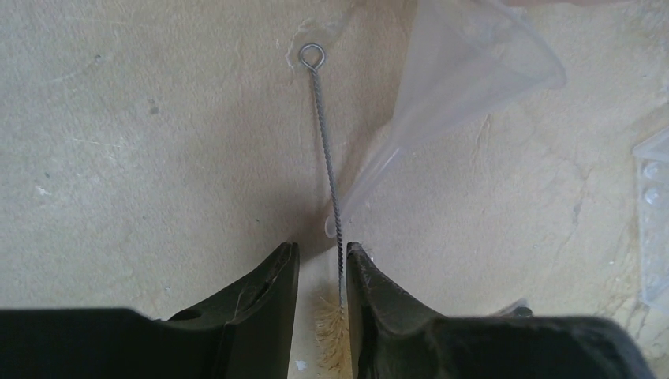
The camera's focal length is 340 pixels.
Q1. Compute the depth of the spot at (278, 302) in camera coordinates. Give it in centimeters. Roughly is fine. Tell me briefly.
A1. Roughly 10 cm from the viewpoint.

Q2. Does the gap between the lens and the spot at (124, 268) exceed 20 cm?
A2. No

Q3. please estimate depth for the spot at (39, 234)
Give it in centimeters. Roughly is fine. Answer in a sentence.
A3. Its depth is about 12 cm.

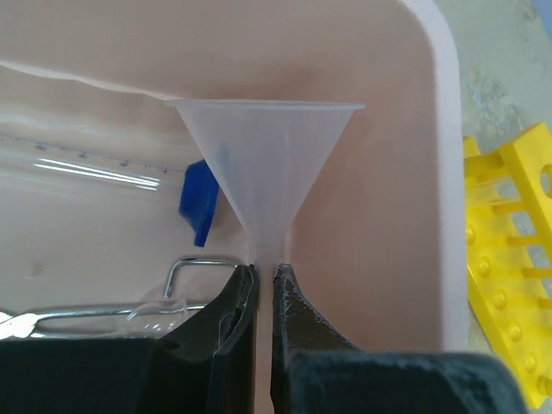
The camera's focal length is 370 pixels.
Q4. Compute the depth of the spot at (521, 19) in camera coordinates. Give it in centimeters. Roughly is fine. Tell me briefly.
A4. Roughly 39 cm from the viewpoint.

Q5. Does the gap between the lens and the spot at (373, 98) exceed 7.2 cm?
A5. Yes

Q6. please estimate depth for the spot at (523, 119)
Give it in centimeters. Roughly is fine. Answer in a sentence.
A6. Its depth is about 37 cm.

